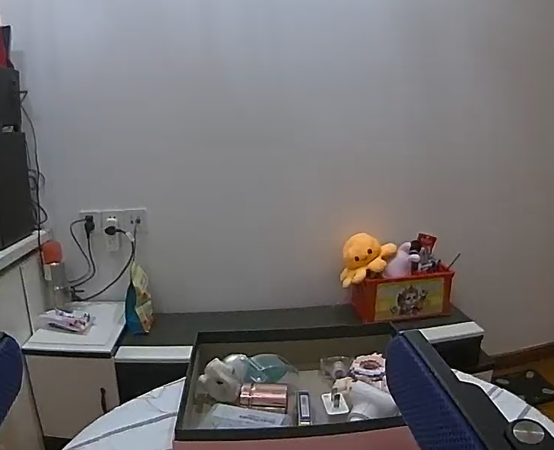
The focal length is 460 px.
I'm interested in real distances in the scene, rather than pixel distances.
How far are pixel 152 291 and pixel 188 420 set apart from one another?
3.973ft

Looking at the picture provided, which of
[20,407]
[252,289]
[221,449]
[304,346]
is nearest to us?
[221,449]

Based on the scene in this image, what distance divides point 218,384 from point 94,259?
1.168 m

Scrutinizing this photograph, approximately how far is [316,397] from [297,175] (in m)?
1.109

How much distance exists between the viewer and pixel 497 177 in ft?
5.494

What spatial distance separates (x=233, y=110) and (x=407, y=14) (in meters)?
0.744

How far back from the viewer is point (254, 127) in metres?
1.537

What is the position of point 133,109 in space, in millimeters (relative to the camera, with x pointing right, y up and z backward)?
(-481, 392, -1479)

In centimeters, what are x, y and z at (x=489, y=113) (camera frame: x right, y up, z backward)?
(83.7, 41.4, -162.9)

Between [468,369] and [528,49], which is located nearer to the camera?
[468,369]

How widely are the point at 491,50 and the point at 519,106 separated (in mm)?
247

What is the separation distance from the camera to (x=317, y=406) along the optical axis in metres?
0.519

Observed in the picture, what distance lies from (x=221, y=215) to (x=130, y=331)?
499mm

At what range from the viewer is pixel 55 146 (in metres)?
1.468

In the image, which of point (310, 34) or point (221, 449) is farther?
point (310, 34)

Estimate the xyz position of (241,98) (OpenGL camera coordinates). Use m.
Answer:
(-0.114, 0.425, -1.515)

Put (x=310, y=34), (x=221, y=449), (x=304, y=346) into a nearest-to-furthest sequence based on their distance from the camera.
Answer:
(x=221, y=449) < (x=304, y=346) < (x=310, y=34)

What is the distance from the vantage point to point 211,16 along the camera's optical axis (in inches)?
57.34

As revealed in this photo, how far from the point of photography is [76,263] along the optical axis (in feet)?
5.036

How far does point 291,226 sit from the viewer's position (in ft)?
5.286

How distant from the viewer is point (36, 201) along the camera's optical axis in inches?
58.32

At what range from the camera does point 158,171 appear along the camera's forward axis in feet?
5.007
